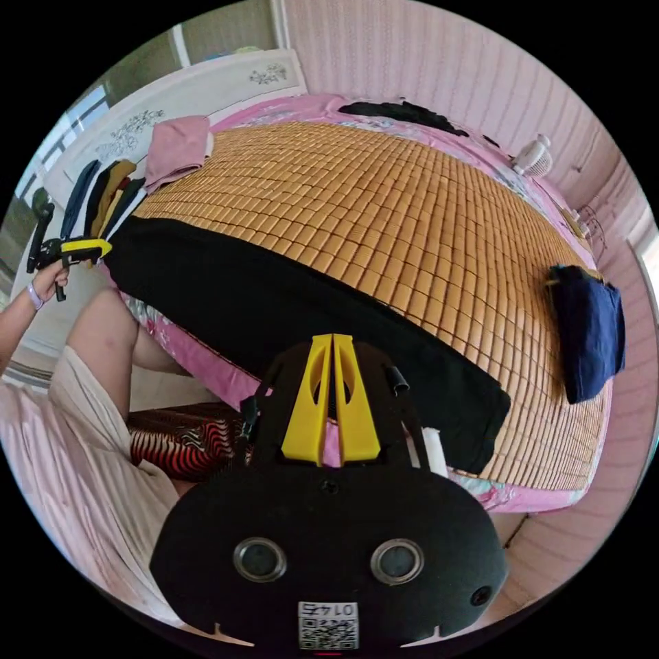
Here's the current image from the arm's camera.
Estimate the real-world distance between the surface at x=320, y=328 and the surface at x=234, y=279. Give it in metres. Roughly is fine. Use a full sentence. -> The actual distance between the surface at x=320, y=328 and the surface at x=234, y=279 is close to 0.14 m.
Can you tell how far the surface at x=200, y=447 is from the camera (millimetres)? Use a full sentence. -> In camera coordinates, the surface at x=200, y=447 has a depth of 260 mm.
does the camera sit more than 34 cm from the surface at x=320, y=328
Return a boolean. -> False
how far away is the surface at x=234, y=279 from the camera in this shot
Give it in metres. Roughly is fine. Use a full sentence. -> The camera sees the surface at x=234, y=279 at a depth of 0.24 m.
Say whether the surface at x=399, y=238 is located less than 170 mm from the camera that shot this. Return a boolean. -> False
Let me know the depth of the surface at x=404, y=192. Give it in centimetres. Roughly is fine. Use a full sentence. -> The surface at x=404, y=192 has a depth from the camera of 31 cm.
